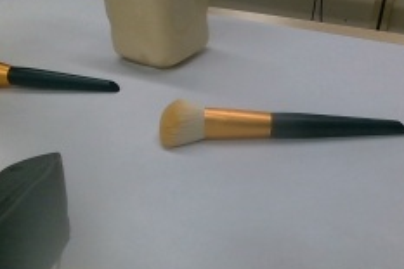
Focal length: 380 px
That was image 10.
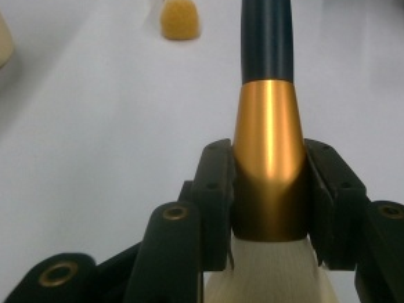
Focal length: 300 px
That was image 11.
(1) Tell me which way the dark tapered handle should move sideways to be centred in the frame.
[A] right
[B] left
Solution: [B]
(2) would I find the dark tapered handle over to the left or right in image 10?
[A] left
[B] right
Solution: [B]
